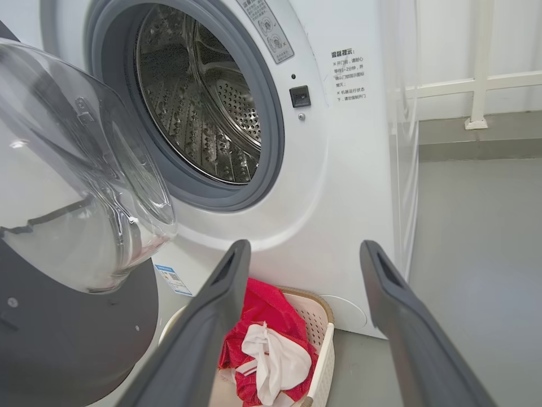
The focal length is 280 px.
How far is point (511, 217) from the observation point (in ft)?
2.32

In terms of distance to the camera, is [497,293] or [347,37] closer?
[347,37]

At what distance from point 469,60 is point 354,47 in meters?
1.08

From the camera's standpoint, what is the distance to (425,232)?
0.76 meters

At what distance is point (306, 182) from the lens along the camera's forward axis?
39.7cm

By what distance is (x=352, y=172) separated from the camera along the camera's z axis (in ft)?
1.11

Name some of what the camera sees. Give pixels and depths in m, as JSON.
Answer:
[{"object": "white railing", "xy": [476, 78], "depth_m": 0.998}]

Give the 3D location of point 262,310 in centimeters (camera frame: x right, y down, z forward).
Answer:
(-1.9, 21.0, 53.1)

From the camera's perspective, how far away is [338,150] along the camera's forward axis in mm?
330

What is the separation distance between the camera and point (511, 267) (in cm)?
58.1

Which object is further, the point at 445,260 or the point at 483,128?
the point at 483,128

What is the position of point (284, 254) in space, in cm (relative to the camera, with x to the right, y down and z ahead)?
(2.3, 9.0, 48.0)

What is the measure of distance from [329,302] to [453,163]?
0.87 metres

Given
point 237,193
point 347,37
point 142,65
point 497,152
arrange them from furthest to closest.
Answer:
point 497,152
point 142,65
point 237,193
point 347,37

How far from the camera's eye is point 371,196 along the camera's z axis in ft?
1.12

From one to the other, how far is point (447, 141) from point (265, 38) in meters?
0.98

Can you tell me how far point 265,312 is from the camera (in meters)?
0.53

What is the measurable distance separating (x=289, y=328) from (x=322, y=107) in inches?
15.49
